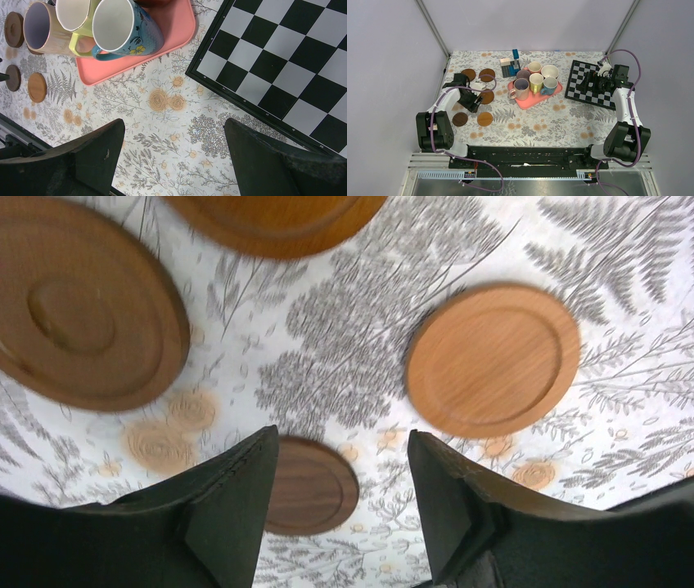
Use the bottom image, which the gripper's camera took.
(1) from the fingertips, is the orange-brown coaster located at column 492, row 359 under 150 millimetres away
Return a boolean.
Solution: True
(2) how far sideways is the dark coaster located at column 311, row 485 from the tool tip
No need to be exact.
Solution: Estimate: 22 millimetres to the left.
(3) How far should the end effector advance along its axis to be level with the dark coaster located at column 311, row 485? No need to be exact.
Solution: 21 millimetres from the fingertips.
